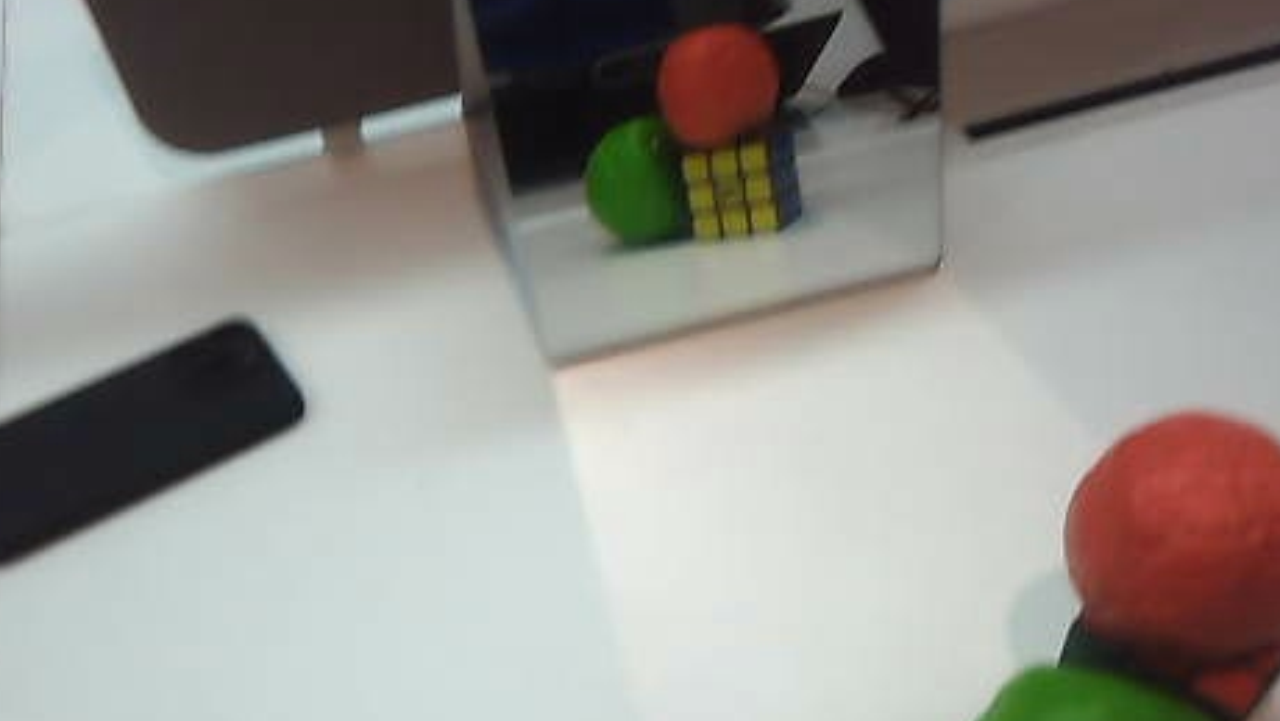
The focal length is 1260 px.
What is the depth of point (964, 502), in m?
0.52
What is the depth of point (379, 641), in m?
0.51
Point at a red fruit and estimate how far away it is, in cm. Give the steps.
Pixel: (1197, 524)
Endpoints: (1183, 653), (1217, 416)
Span in pixels = sqrt((1217 - 1183)^2 + (653 - 416)^2) = 239 px
Physical span: about 7.0 cm
Depth = focal length * physical span / span in pixels = 1260 * 7.0 / 239 = 36.9 cm
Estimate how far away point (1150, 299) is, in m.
0.58
